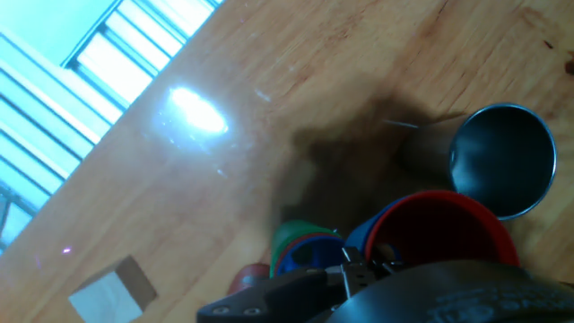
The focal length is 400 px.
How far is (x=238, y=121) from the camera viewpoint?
16.48 inches

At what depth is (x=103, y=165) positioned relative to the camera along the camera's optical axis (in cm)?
40.6

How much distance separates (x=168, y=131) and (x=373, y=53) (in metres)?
0.229

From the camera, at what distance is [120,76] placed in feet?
1.321

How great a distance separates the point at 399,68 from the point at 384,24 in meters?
0.049

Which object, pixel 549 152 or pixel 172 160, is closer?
pixel 549 152

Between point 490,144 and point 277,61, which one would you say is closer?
point 490,144

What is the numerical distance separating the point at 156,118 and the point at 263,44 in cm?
13.2

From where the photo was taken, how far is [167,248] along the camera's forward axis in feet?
1.377

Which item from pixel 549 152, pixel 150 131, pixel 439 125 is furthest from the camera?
pixel 150 131

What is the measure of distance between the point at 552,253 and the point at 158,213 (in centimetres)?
44.9

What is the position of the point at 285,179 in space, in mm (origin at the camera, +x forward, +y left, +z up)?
(430, 7, -18)

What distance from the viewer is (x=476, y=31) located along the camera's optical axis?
44.3cm

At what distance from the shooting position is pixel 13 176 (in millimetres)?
398

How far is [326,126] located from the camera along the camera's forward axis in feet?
1.414

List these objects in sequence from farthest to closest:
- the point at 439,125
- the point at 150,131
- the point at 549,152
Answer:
the point at 150,131 > the point at 439,125 > the point at 549,152

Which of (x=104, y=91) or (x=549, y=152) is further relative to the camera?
(x=104, y=91)

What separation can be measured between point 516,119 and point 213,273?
0.320m

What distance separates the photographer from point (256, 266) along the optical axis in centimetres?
42.7

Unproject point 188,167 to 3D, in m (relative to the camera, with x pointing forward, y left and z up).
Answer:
(0.416, 0.107, -0.004)

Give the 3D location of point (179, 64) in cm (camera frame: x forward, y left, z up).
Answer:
(40.7, 11.3, 9.9)

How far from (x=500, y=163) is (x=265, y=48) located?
254 mm

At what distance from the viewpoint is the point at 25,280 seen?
1.327 ft
